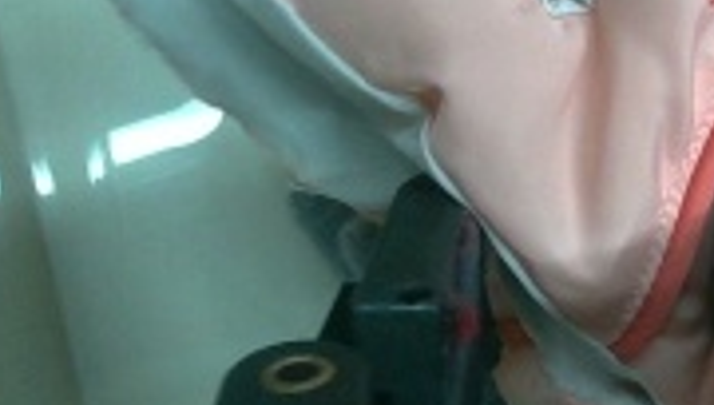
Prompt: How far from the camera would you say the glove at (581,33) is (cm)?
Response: The depth of the glove at (581,33) is 8.9cm.

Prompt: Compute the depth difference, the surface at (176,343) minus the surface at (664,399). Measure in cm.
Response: In this image, the surface at (176,343) is behind the surface at (664,399) by roughly 7.2cm.

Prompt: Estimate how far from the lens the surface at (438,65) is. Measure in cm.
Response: The camera is separated from the surface at (438,65) by 8.9cm.

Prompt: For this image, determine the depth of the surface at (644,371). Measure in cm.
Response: The depth of the surface at (644,371) is 9.0cm.

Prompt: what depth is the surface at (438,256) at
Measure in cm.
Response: From where the picture was taken, the surface at (438,256) is about 7.8cm away.

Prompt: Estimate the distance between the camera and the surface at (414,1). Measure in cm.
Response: The surface at (414,1) sits 8.9cm from the camera.

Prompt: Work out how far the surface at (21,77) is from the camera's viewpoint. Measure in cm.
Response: As far as I can tell, the surface at (21,77) is 17.7cm from the camera.

